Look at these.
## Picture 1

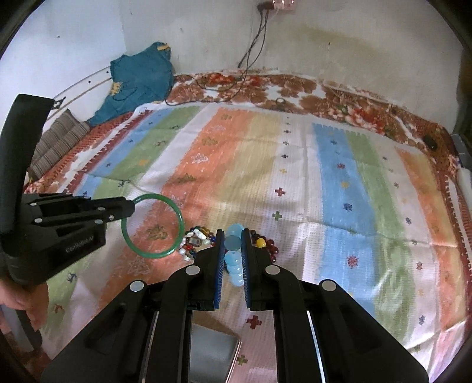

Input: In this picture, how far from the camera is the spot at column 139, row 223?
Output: around 0.296 m
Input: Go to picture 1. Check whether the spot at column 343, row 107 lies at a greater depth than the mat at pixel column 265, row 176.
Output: yes
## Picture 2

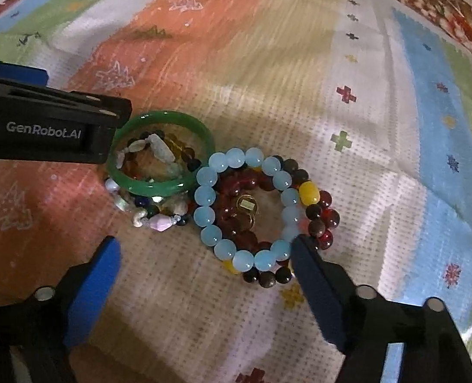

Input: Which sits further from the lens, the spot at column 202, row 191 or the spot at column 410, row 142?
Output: the spot at column 410, row 142
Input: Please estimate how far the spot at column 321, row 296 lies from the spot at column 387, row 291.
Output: around 0.100 m
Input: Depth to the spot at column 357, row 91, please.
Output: around 0.212 m
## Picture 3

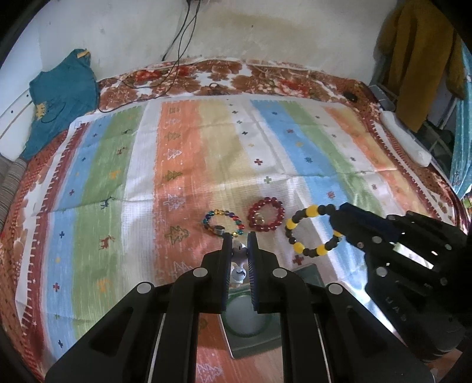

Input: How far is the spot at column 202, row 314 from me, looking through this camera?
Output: around 0.212 m
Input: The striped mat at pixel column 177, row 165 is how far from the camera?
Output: around 0.375 m
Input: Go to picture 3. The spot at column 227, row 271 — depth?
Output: around 0.082 m
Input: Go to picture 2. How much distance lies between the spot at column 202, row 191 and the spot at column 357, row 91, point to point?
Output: around 0.173 m
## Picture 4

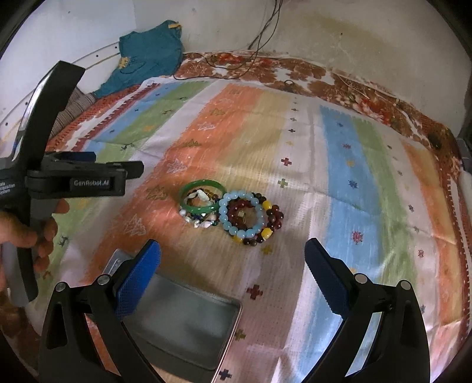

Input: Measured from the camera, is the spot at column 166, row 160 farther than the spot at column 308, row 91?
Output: no
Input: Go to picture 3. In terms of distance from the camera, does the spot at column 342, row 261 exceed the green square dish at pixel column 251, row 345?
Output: yes
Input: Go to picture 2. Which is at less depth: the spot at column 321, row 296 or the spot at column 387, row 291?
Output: the spot at column 321, row 296
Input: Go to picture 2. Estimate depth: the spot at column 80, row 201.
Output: around 0.151 m
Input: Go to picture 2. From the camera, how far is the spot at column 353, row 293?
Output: around 0.079 m
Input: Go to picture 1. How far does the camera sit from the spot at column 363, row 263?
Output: around 0.227 m
